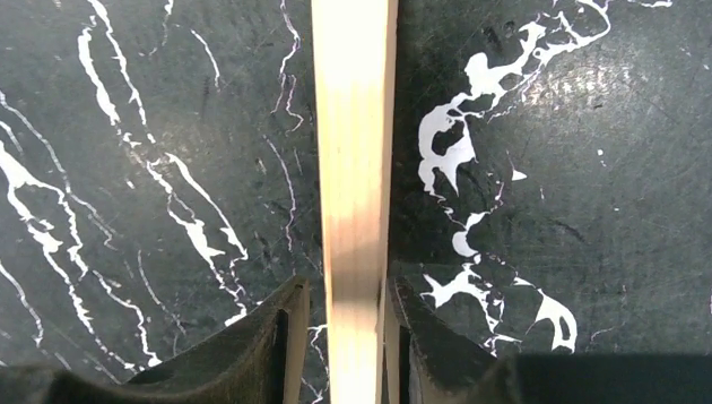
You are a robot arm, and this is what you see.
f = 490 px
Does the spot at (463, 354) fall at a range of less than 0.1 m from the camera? yes
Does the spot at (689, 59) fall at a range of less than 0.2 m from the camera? yes
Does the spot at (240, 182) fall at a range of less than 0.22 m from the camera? yes
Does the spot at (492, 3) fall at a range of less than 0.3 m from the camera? yes
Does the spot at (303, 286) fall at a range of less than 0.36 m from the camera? yes
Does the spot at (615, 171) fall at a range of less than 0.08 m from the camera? no
